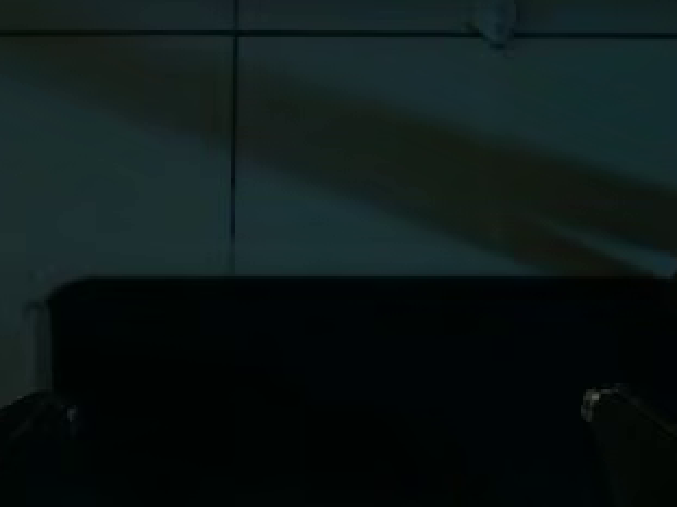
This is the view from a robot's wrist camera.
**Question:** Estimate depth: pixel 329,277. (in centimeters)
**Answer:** The depth is 64.3 centimeters.

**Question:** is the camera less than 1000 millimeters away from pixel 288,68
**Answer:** Yes.

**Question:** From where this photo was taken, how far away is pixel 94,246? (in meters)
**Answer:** That's 0.629 meters.

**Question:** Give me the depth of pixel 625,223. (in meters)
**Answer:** About 0.665 meters.

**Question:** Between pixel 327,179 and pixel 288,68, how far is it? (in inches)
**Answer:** Straight line: 3.5 inches.

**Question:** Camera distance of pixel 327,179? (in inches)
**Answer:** Its depth is about 25.7 inches.

